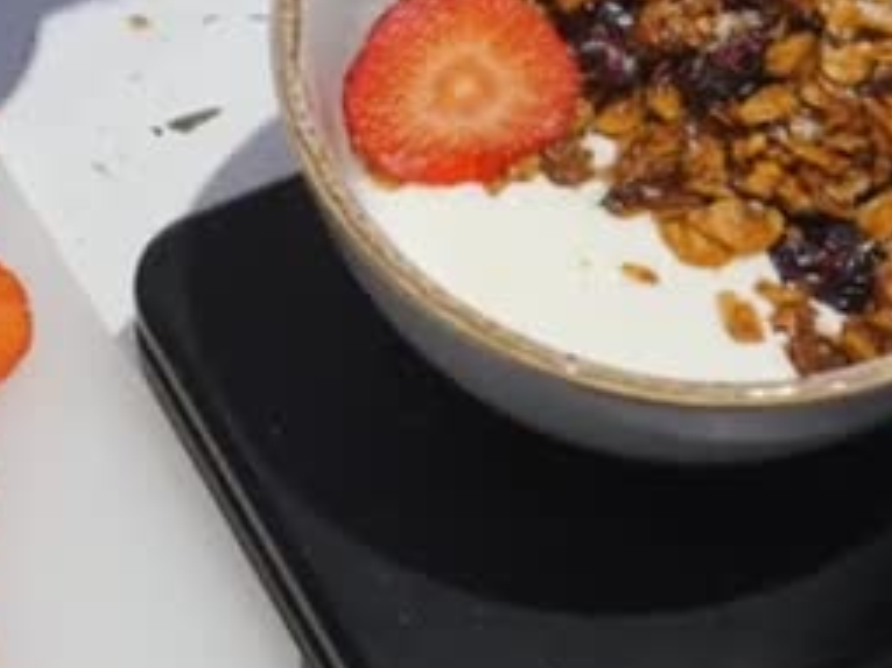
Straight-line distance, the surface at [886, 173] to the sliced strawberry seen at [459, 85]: 7.0 cm.
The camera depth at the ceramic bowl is 60.7 cm.
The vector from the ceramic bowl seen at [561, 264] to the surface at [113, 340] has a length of 9.1 cm.
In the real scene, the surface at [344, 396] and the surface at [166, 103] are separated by 9.3 cm, point to point.
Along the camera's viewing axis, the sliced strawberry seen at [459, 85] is 60.8 cm out.
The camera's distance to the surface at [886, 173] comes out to 60.7 cm.
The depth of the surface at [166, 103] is 69.5 cm.
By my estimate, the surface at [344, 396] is 62.5 cm from the camera.
